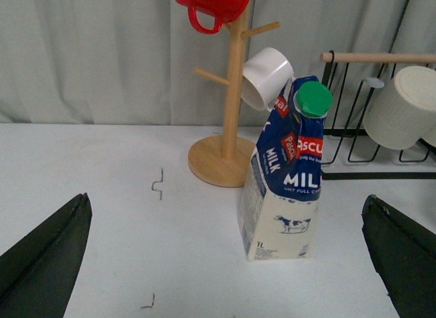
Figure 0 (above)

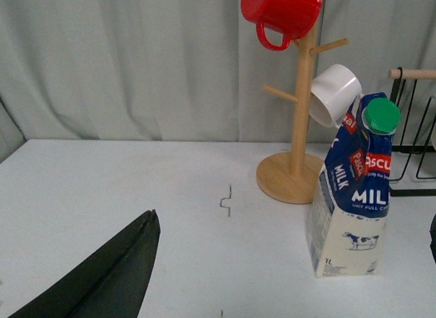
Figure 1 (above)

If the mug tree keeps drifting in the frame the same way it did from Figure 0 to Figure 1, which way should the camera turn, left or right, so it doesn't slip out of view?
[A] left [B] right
B
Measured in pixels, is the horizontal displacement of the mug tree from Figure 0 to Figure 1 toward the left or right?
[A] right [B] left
A
